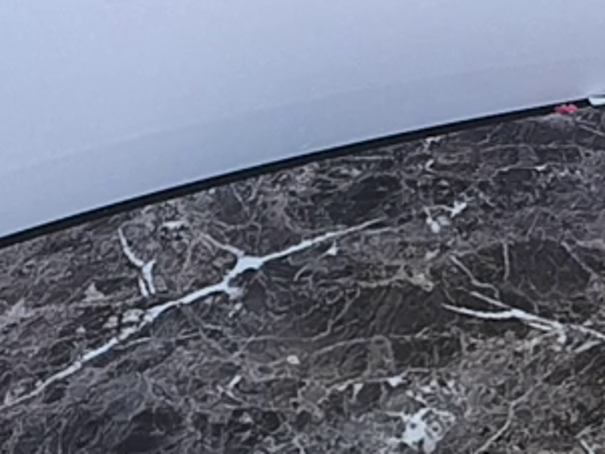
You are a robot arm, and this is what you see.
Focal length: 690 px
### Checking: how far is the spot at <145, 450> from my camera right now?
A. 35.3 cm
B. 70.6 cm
A. 35.3 cm

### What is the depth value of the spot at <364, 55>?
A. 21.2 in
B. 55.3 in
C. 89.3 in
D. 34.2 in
A. 21.2 in

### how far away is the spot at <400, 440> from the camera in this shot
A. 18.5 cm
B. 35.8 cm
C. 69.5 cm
B. 35.8 cm

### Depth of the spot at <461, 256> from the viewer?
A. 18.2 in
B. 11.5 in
A. 18.2 in

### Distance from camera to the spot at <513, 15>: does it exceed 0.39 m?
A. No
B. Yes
B. Yes

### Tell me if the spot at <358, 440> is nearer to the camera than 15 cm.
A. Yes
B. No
B. No

